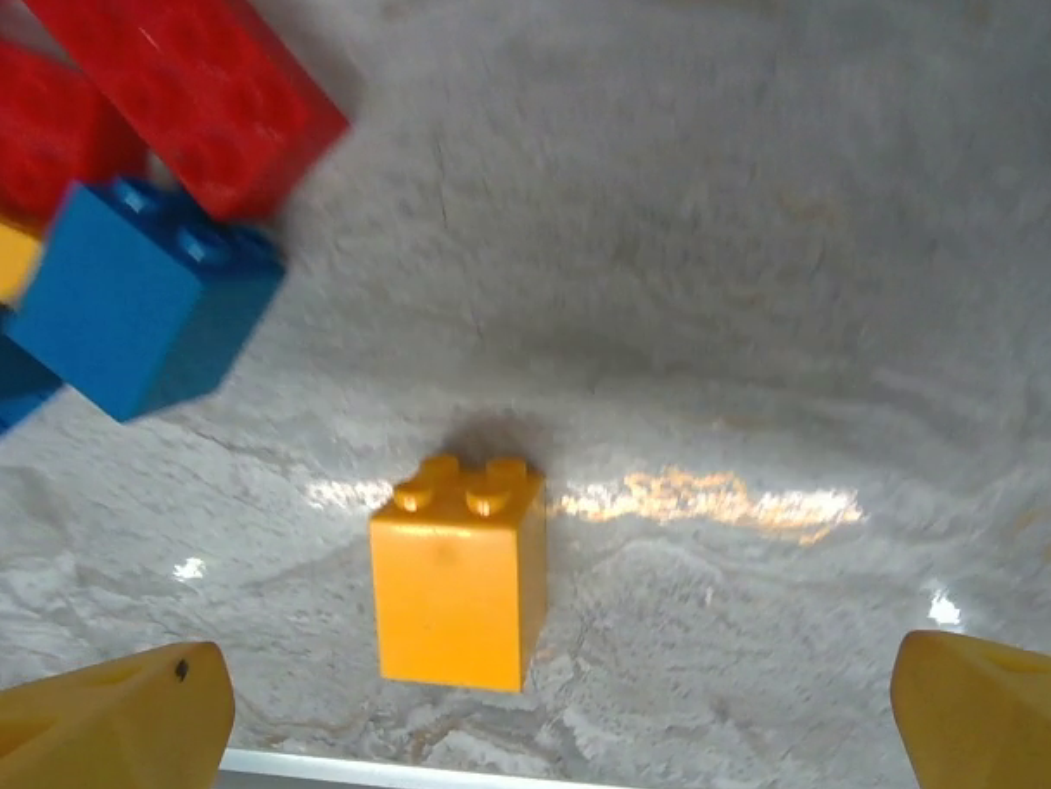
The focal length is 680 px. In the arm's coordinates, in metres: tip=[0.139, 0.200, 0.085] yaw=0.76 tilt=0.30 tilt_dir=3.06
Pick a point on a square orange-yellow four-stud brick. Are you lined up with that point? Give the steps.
Square orange-yellow four-stud brick: pixel (458, 535)
Spot straight below the gripper: (620, 499)
Gap right in the image ≈ -0.029 m
Gap up in the image ≈ 0.003 m
Image right, in the arm's axes = (cos(yaw), sin(yaw)) = (cos(0.76), sin(0.76)) = (0.725, 0.689)
Image up, in the arm's axes = (-sin(yaw), cos(yaw)) = (-0.689, 0.725)
Move = gap right * image right + gap up * image up = -0.029 * (0.725, 0.689) + 0.003 * (-0.689, 0.725) = (-0.023, -0.018) m
Target = tip + move = (0.139, 0.200) + (-0.023, -0.018) = (0.116, 0.182) m
Distance to move = sqrt((-0.023)^2 + (-0.018)^2) = 0.029 m
Lined up (within 0.02 m)? 0.029 >= 0.02, so no
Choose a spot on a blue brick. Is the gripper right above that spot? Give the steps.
Blue brick: pixel (144, 303)
Spot straight below the gripper: (620, 499)
Gap right in the image ≈ -0.091 m
Gap up in the image ≈ 0.049 m
Image right, in the arm's axes = (cos(yaw), sin(yaw)) = (cos(0.76), sin(0.76)) = (0.725, 0.689)
Image up, in the arm's axes = (-sin(yaw), cos(yaw)) = (-0.689, 0.725)
Move = gap right * image right + gap up * image up = -0.091 * (0.725, 0.689) + 0.049 * (-0.689, 0.725) = (-0.100, -0.027) m
Target = tip + move = (0.139, 0.200) + (-0.100, -0.027) = (0.039, 0.173) m
Distance to move = sqrt((-0.100)^2 + (-0.027)^2) = 0.104 m
Lined up (within 0.02 m)? 0.104 >= 0.02, so no
